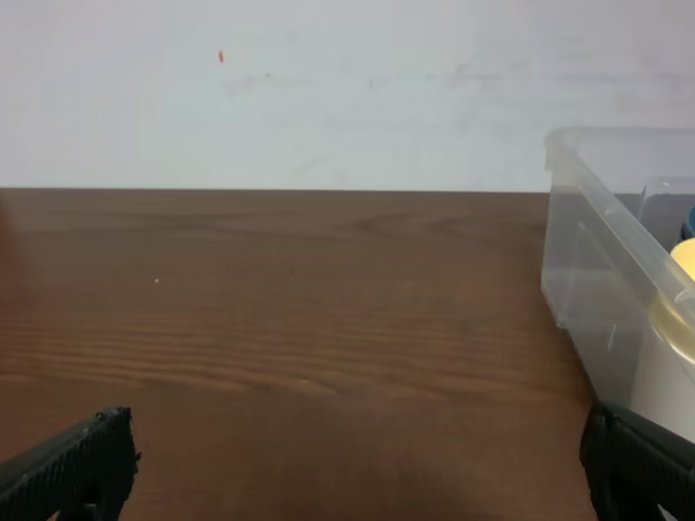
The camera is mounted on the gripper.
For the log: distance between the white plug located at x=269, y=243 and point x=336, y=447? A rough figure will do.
white plug not found
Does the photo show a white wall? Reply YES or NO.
YES
